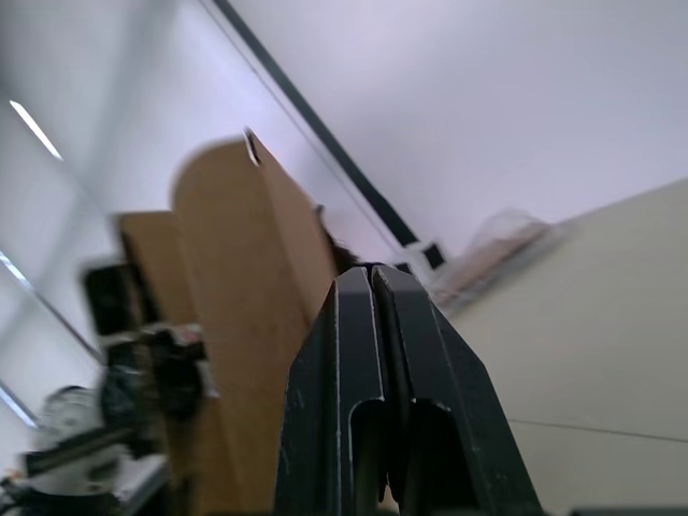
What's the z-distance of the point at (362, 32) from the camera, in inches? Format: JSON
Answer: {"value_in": 31.0}
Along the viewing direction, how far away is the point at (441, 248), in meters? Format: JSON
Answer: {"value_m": 0.860}
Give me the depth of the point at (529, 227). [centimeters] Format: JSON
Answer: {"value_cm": 66.0}
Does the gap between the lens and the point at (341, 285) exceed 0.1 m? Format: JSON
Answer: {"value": false}
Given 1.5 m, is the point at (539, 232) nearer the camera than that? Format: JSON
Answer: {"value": true}
